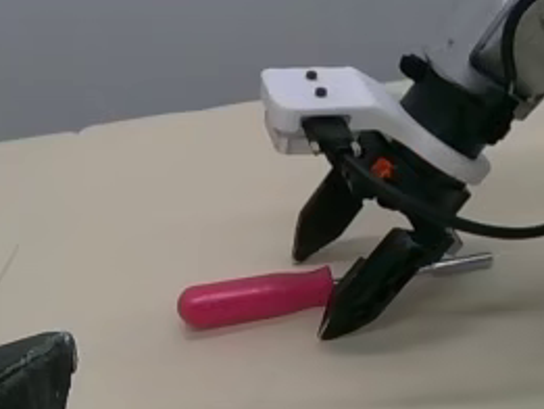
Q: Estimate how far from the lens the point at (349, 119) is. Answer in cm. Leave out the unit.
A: 36.9
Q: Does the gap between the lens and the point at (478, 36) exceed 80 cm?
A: no
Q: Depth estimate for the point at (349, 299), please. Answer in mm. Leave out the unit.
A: 405
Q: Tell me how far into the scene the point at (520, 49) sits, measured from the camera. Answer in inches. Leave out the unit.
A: 14.0
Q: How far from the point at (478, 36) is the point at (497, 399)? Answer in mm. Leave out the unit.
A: 160
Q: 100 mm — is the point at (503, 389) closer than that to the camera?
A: no
